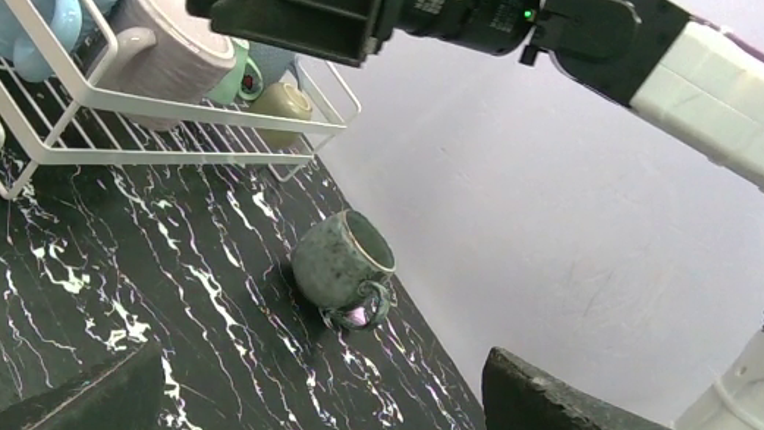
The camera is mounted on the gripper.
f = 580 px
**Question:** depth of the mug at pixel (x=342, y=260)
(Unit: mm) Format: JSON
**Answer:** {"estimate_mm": 557}

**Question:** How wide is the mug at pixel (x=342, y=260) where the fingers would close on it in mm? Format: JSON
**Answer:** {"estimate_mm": 114}

